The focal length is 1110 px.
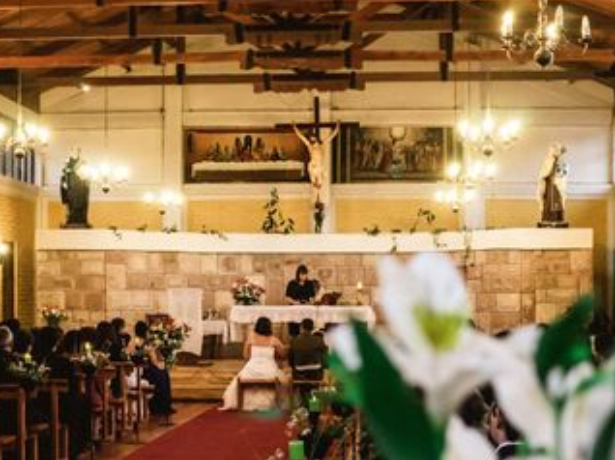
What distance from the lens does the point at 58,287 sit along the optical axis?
18.8m

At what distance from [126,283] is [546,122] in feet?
28.2

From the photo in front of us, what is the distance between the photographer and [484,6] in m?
19.5

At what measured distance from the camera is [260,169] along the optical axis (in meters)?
21.9

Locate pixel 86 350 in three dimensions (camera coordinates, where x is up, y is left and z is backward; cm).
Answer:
(-118, 216, -1076)

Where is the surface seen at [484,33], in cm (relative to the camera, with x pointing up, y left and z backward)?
(340, -308, -1948)

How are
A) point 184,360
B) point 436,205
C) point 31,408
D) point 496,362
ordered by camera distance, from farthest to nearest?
point 436,205 → point 184,360 → point 31,408 → point 496,362

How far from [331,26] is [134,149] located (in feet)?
28.1

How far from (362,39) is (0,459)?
12.0m

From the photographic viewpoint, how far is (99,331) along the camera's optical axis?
38.3ft

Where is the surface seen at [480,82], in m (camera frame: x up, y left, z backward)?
(2.82, -3.31, -21.37)

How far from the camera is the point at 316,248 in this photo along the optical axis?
1960 centimetres

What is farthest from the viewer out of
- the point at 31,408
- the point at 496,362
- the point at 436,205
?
the point at 436,205

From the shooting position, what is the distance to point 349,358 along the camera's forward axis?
53 centimetres

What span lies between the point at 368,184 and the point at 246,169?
2.42 m

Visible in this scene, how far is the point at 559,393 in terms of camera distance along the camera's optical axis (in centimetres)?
56

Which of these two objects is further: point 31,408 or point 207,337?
point 207,337

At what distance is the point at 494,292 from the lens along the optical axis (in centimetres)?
1891

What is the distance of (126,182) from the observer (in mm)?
21993

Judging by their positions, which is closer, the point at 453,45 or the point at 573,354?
the point at 573,354

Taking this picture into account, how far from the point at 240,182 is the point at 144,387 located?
9420 mm

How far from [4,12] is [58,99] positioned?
4460 mm
